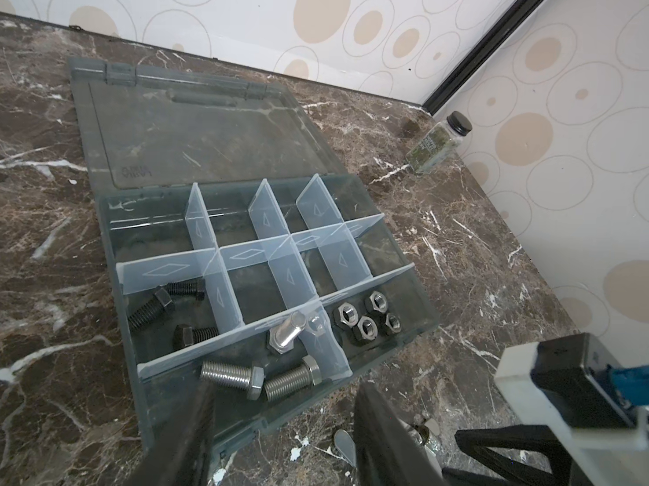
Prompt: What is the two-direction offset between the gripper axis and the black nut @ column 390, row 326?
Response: right 0.125m and down 0.153m

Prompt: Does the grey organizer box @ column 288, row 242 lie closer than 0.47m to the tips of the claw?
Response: yes

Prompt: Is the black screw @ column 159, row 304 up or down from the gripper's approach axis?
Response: down

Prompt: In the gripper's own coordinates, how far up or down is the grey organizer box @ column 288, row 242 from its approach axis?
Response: down 0.046m

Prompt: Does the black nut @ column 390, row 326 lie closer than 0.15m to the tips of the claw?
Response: no

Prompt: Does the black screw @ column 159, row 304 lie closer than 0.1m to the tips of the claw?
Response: no

